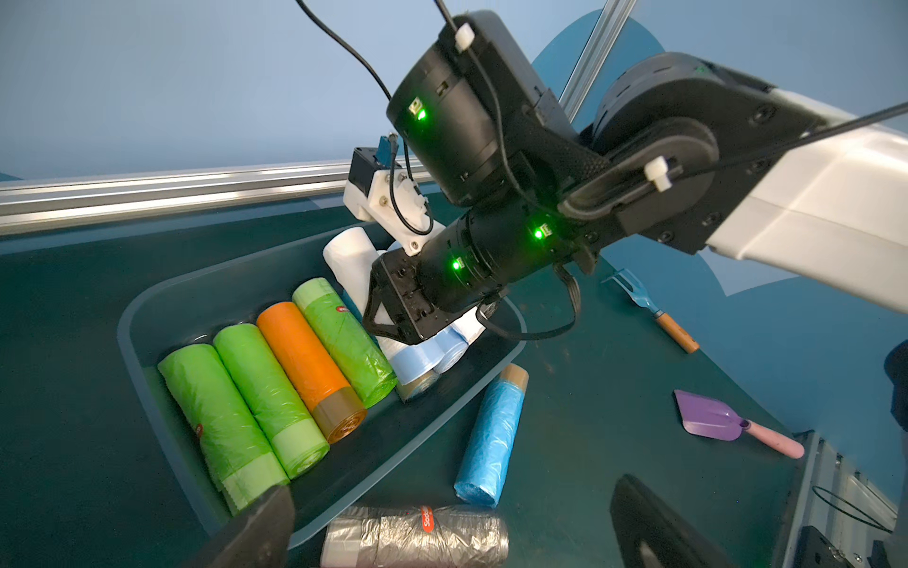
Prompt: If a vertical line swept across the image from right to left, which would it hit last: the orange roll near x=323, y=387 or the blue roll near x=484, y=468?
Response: The orange roll.

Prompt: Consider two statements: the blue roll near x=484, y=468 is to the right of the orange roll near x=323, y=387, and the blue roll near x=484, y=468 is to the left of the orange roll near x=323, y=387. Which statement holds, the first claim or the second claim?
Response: The first claim.

